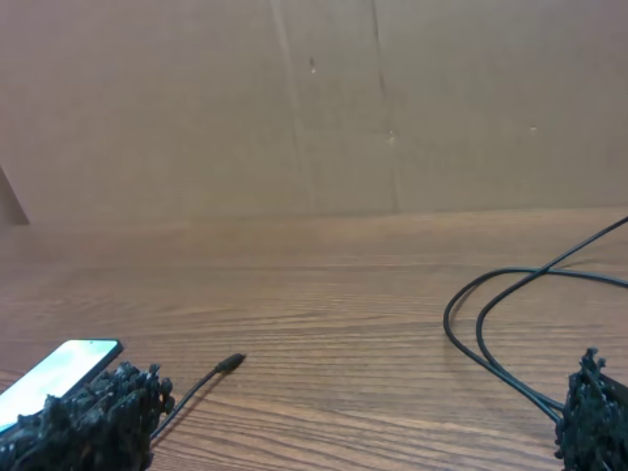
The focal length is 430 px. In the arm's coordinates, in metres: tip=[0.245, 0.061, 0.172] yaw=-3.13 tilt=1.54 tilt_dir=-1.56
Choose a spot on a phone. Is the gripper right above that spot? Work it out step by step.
Phone: pixel (79, 359)
Spot straight below the gripper: below the picture
Gap right in the picture ≈ -0.321 m
Gap up in the picture ≈ 0.254 m
Picture right, in the arm's axes = (cos(yaw), sin(yaw)) = (cos(-3.13), sin(-3.13)) = (-1.000, -0.012)
Picture up, in the arm's axes = (-sin(yaw), cos(yaw)) = (0.012, -1.000)
Move = gap right × picture right + gap up × picture up = -0.321 × (-1.000, -0.012) + 0.254 × (0.012, -1.000) = (0.324, -0.250) m
Target = tip + move = (0.245, 0.061) + (0.324, -0.250) = (0.569, -0.189) m
Length of the move = √(0.324² + (-0.250)²) = 0.409 m
Lined up (within 0.02 m)? 0.409 ≥ 0.02, so no
